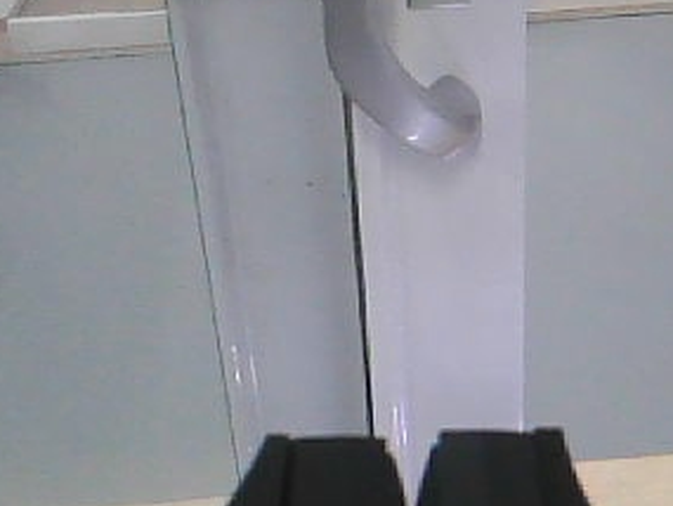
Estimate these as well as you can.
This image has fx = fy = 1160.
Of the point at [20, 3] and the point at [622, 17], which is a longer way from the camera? the point at [622, 17]
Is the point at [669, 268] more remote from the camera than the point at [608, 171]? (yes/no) no
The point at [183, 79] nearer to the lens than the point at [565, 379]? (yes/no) yes
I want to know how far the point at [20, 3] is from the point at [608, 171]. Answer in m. 1.69 m
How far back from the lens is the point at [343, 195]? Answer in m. 0.52 m
